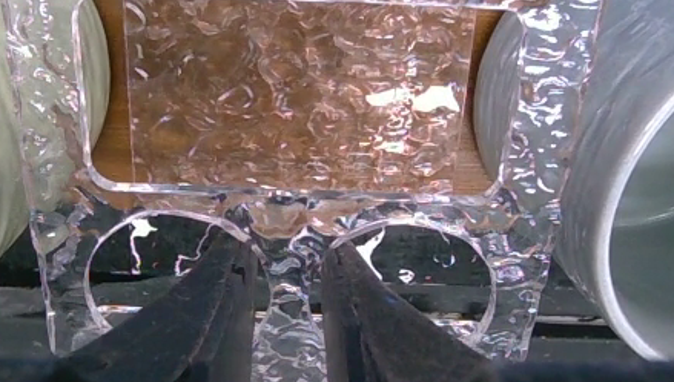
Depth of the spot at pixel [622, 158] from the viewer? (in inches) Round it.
5 in

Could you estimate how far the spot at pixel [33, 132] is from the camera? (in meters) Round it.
0.12 m

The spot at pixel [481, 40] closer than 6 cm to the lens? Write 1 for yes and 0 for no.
0

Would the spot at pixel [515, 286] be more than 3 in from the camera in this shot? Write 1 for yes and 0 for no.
1

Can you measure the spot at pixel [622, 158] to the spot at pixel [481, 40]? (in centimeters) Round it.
4 cm

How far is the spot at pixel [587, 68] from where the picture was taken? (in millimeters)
117 mm

